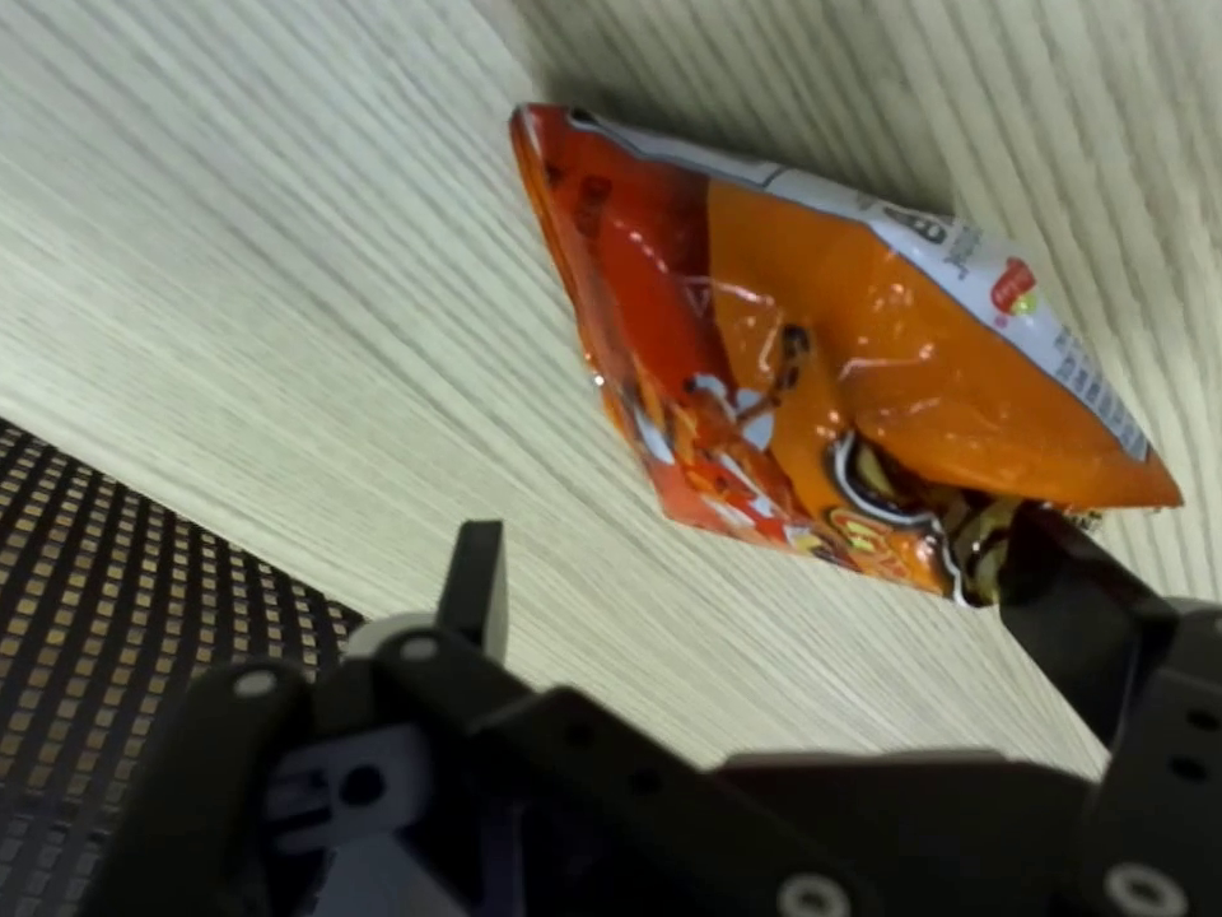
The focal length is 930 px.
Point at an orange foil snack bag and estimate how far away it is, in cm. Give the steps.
Position in the image: (858, 396)
Edges: (570, 298), (1164, 468)
Size in the image = sqrt((1164 - 570)**2 + (468 - 298)**2) = 618 px
True size ~ 9.8 cm
Distance = focal length * true size / size in the image = 930 * 9.8 / 618 = 14.7 cm
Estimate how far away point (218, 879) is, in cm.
7.9
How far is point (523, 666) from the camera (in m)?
0.340
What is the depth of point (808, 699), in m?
0.358
